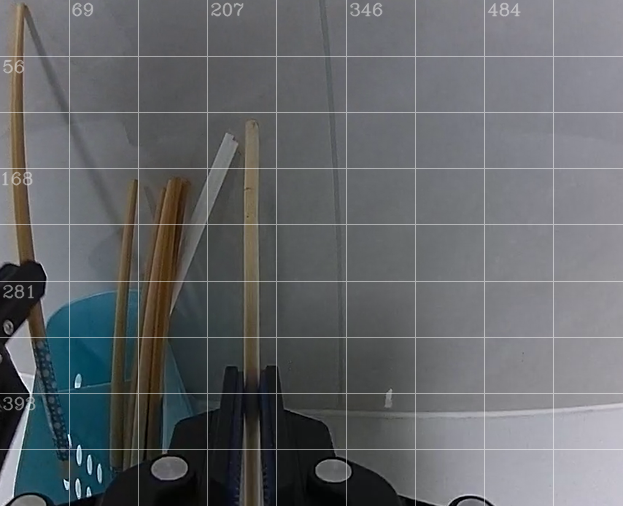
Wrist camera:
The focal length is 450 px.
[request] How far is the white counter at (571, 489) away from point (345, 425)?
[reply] About 19.2 cm
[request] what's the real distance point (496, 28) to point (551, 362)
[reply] About 22.6 cm
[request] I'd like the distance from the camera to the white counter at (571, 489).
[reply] About 26.5 cm
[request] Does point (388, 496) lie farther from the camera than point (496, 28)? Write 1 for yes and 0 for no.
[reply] 0
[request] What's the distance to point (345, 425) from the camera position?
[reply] About 32.9 cm
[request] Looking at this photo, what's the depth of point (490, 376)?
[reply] About 29.2 cm
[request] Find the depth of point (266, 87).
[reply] About 18.1 cm
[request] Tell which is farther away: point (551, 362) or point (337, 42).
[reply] Point (551, 362)
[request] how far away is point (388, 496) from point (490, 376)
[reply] About 25.2 cm
